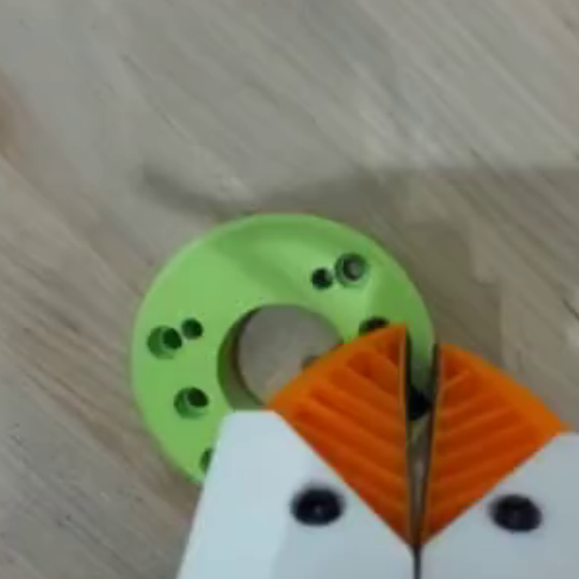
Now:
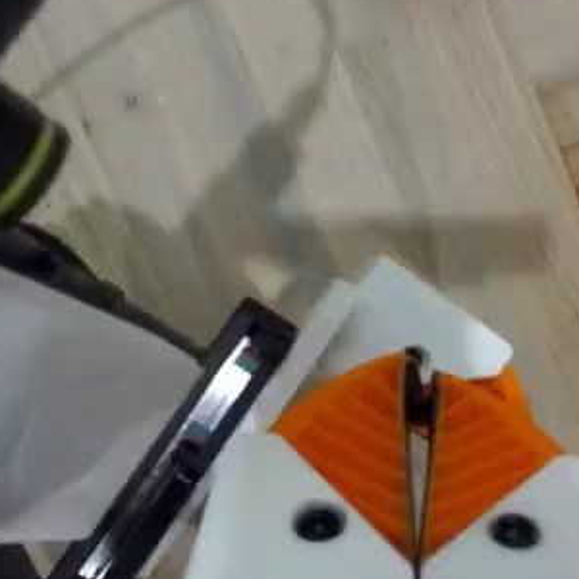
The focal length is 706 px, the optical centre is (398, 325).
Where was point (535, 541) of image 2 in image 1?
on the gripper
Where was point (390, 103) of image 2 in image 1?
out of view
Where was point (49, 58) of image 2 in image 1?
out of view
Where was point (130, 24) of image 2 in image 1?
out of view
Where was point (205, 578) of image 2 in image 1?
on the gripper
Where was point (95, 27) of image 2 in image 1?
out of view
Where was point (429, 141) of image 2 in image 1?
out of view
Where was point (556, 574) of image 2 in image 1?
on the gripper
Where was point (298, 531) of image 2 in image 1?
on the gripper
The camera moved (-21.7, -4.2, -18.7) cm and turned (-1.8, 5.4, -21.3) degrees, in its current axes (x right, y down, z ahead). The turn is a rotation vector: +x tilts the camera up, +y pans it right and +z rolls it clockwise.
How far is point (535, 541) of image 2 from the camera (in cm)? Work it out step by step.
Match in image 1: it moves with the camera, so can't triangulate
Depth by eye: about 12.2 cm
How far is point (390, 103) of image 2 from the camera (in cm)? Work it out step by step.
Match in image 1: out of view, so can't triangulate
Depth by eye: about 37.9 cm
